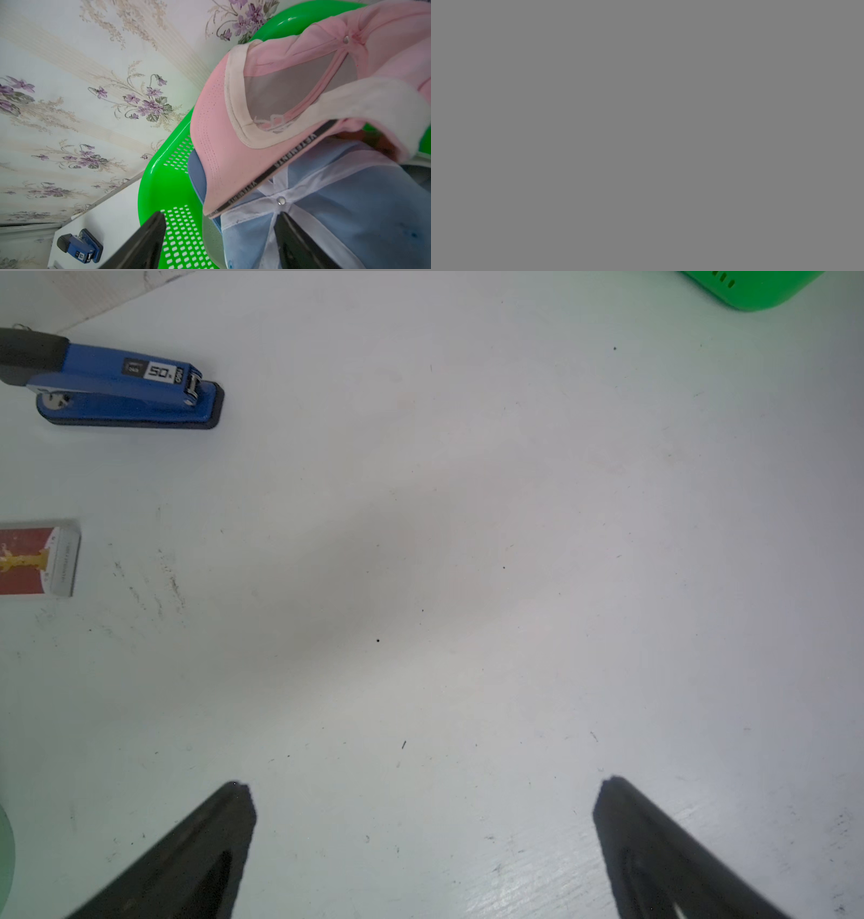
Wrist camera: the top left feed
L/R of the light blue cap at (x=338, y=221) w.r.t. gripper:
right
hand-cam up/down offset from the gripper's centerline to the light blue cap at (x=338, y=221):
down by 1.3 centimetres
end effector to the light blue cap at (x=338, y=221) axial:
0.8 centimetres
